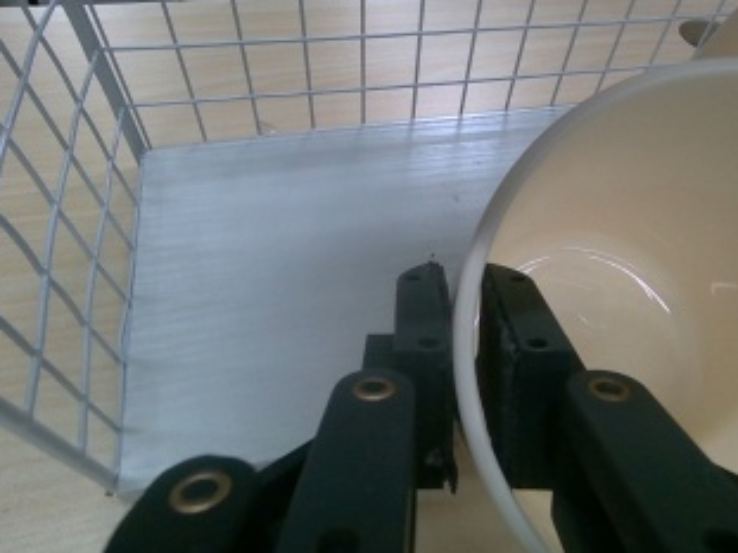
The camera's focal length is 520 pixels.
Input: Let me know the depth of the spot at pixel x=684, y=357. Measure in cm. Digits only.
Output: 16.1
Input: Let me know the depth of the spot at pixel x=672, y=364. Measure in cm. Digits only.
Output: 16.2
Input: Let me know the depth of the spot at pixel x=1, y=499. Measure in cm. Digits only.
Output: 17.2
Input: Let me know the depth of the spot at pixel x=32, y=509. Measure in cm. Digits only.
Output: 17.0
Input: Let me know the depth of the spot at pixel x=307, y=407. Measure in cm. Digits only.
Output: 17.3
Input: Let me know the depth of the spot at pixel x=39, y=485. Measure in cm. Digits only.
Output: 17.4
